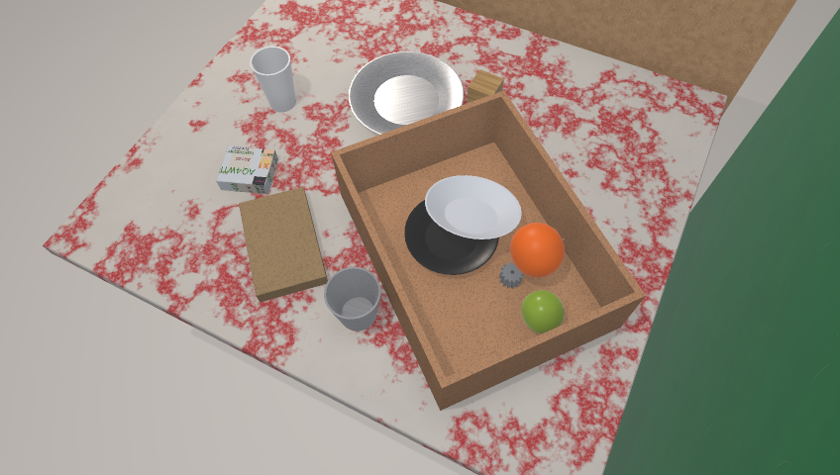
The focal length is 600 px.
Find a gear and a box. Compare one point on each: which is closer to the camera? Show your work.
Gear: pixel (510, 275), depth ≈ 91.5 cm
Box: pixel (248, 169), depth ≈ 101.7 cm
Depths: 91.5 < 101.7
Answer: gear
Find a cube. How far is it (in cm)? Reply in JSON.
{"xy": [483, 85], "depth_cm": 107.5}
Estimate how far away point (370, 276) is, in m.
0.863
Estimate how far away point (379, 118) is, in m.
1.095
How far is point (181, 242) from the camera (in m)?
0.981
